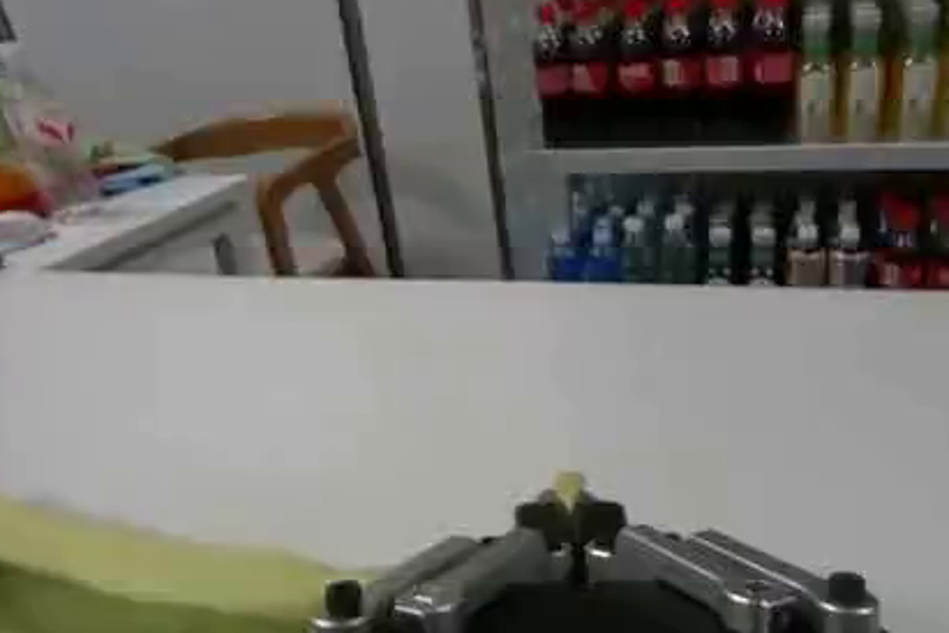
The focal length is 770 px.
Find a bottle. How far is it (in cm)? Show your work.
Position in the image: (816, 70)
Opposite edges: (813, 142), (822, 2)
Apparent size = √((822 − 813)² + (142 − 2)²) = 140 px
Actual size ≈ 20.9 cm
Distance from the camera = focal length × actual size ÷ apparent size = 770 × 20.9 ÷ 140 = 114.9 cm
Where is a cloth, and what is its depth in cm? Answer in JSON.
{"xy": [1, 608], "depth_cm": 36.4}
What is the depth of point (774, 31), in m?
1.181
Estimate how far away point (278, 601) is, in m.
0.327
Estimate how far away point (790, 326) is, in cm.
54.2
